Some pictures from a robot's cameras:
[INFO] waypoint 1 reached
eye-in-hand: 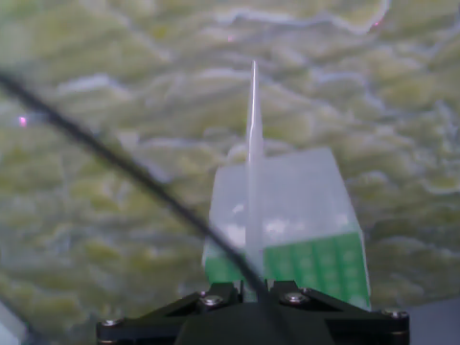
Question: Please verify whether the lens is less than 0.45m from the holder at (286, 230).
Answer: yes

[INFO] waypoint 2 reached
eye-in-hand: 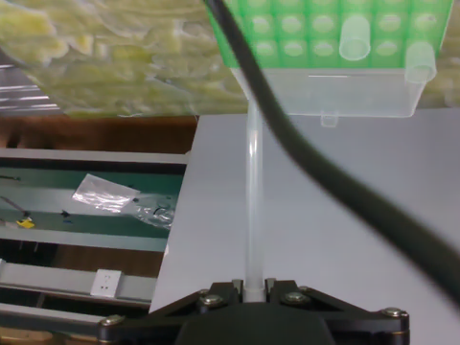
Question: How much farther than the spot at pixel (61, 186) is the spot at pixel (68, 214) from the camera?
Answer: ~0.184m

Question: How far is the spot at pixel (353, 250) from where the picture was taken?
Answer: ~0.576m

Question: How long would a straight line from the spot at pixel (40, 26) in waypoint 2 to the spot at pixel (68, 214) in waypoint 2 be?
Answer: ~0.938m

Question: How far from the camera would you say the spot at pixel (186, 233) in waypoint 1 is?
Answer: ~0.503m

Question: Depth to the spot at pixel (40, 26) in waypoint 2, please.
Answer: ~0.471m

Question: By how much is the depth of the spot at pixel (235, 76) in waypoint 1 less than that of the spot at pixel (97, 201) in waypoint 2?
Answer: 0.804m

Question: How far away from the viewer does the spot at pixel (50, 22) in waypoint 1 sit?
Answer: ~0.358m

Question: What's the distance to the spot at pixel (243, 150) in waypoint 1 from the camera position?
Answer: ~0.432m

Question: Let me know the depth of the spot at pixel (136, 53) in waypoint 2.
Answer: ~0.480m

